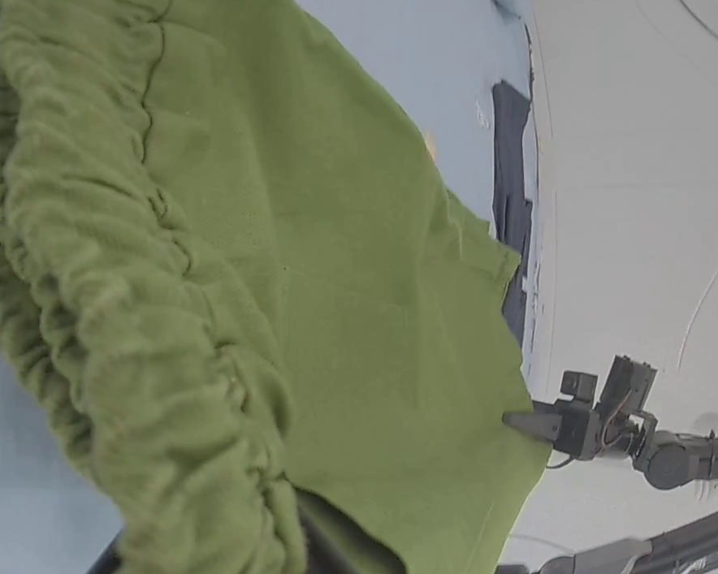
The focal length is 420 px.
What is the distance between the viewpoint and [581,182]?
1.00 metres

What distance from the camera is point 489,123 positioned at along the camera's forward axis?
1.922ft

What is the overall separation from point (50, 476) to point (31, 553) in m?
0.03

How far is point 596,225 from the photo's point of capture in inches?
38.56

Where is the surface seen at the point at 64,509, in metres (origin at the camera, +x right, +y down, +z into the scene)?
(-0.089, 0.075, 0.104)

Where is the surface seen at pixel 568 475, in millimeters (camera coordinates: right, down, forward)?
(487, 409, 906)

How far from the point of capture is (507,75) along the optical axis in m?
0.76

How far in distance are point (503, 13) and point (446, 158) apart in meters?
0.63

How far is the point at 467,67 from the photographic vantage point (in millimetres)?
508

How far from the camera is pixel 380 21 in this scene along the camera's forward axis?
0.29m

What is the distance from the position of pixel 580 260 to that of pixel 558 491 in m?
0.51

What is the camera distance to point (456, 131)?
45.1 centimetres

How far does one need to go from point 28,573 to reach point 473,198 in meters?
0.52

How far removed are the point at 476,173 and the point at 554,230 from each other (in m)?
0.61

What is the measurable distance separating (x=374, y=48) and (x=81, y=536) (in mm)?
325

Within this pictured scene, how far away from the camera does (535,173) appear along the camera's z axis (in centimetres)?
98.5

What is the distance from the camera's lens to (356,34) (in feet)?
0.85

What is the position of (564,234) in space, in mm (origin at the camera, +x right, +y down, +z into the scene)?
(497, -120, 1013)
